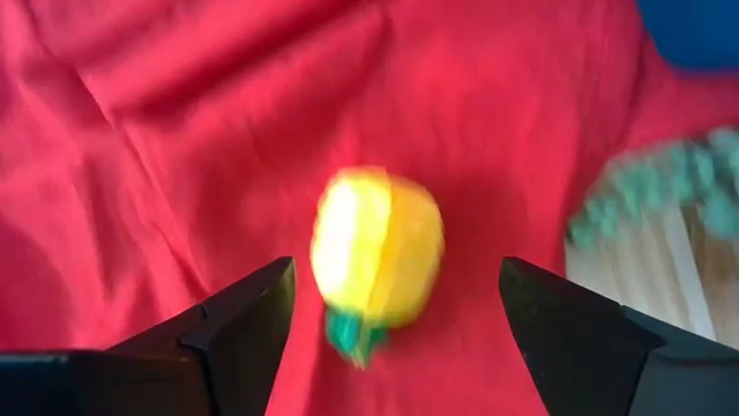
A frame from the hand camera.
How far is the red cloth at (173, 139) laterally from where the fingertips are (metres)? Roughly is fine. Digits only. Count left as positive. 0.09
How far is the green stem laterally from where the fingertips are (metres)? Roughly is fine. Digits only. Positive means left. 0.02
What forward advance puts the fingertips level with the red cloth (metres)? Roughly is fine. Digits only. 0.06
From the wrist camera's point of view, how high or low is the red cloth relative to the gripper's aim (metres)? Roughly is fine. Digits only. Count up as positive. 0.03
